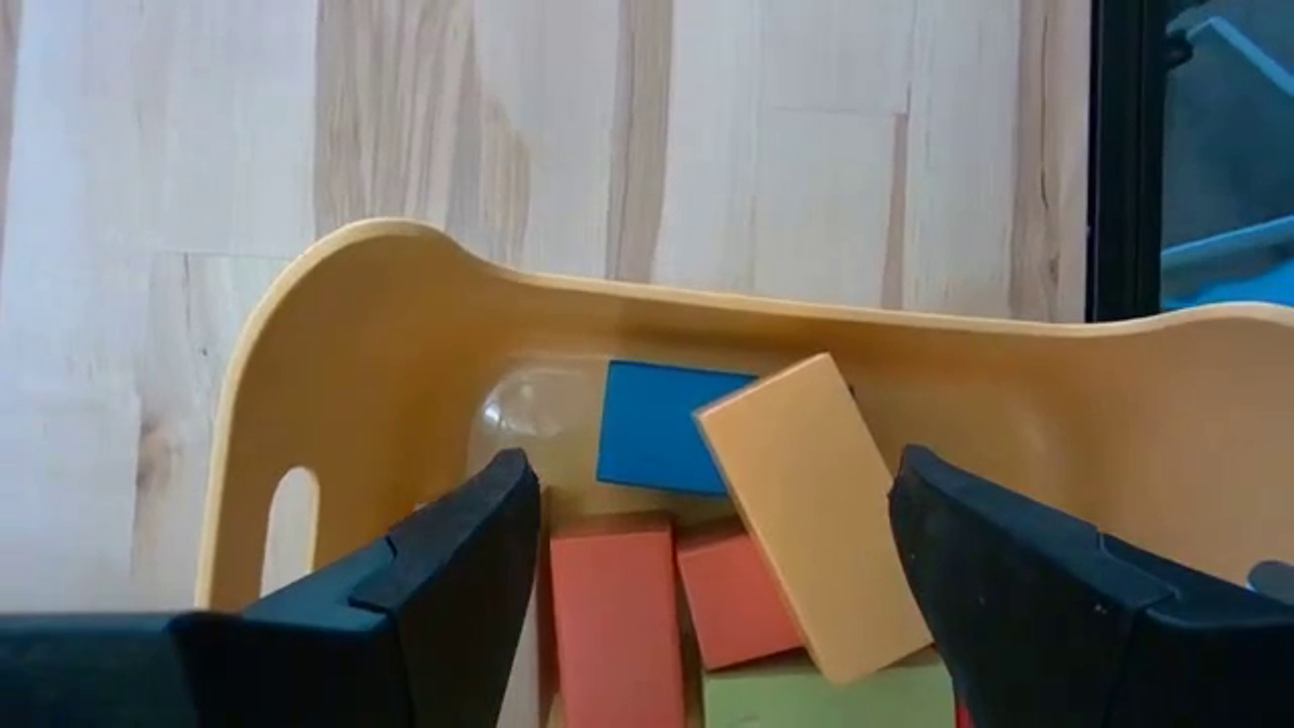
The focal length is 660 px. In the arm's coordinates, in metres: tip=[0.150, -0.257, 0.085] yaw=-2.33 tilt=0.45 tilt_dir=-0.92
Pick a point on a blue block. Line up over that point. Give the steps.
Blue block: pixel (678, 427)
Spot straight below the gripper: (676, 466)
Error right in the picture ≈ 0.000 m
Error up in the picture ≈ 0.010 m
Picture right, in the arm's axes = (cos(yaw), sin(yaw)) = (cos(-2.33), sin(-2.33)) = (-0.688, -0.725)
Picture up, in the arm's axes = (-sin(yaw), cos(yaw)) = (0.725, -0.688)
Move = error right × picture right + error up × picture up = 0.000 × (-0.688, -0.725) + 0.010 × (0.725, -0.688) = (0.007, -0.007) m
Goal = tip + move = (0.150, -0.257) + (0.007, -0.007) = (0.157, -0.264) m
Length of the move = √(0.007² + (-0.007)²) = 0.010 m
Lined up already (within 0.02 m)? 0.010 < 0.02, so yes
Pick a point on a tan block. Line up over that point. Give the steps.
Tan block: pixel (813, 514)
Spot straight below the gripper: (676, 466)
Error right in the picture ≈ 0.027 m
Error up in the picture ≈ -0.009 m
Picture right, in the arm's axes = (cos(yaw), sin(yaw)) = (cos(-2.33), sin(-2.33)) = (-0.688, -0.725)
Picture up, in the arm's axes = (-sin(yaw), cos(yaw)) = (0.725, -0.688)
Move = error right × picture right + error up × picture up = 0.027 × (-0.688, -0.725) + (-0.009) × (0.725, -0.688) = (-0.025, -0.013) m
Goal = tip + move = (0.150, -0.257) + (-0.025, -0.013) = (0.125, -0.270) m
Length of the move = √((-0.025)² + (-0.013)²) = 0.028 m
Lined up already (within 0.02 m)? 0.028 ≥ 0.02, so no
